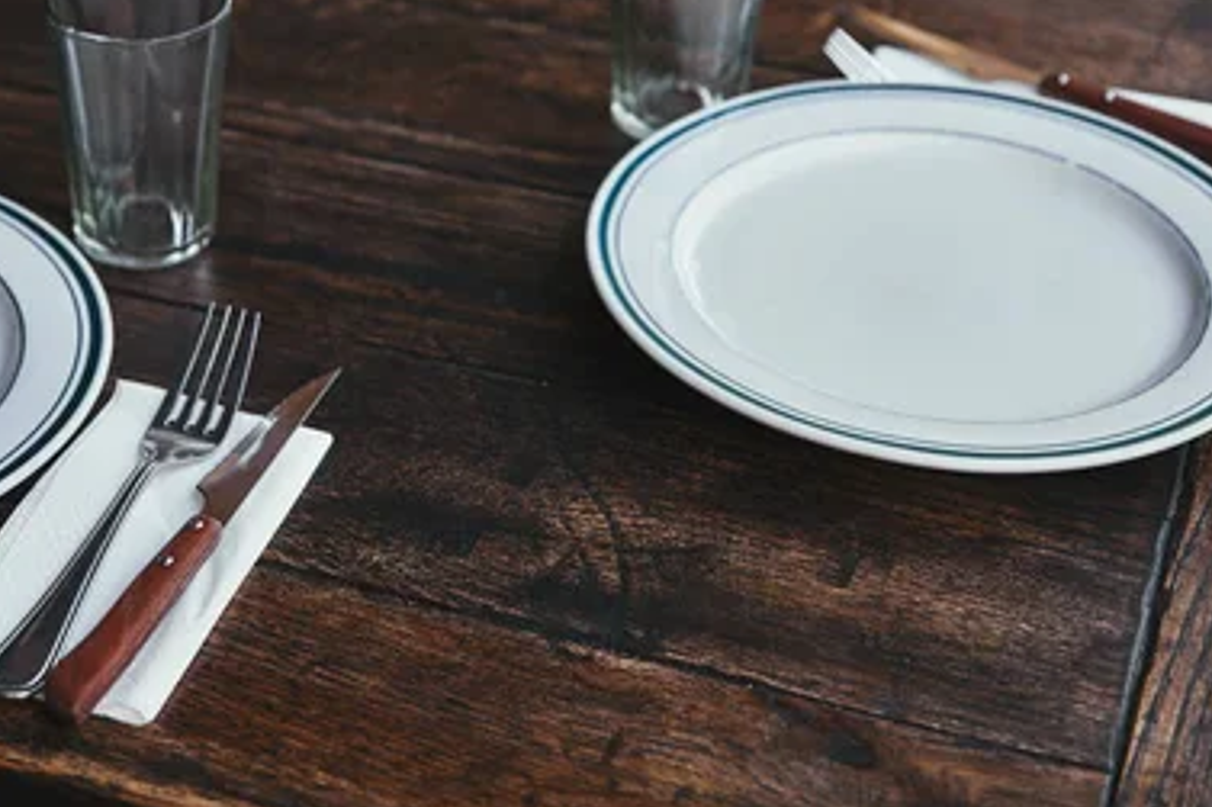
Estimate how far the clear glass tumbler at (143, 104) lies from the folded napkin at (126, 554) in the physical scene. (in feet)
Approximately 0.7ft.
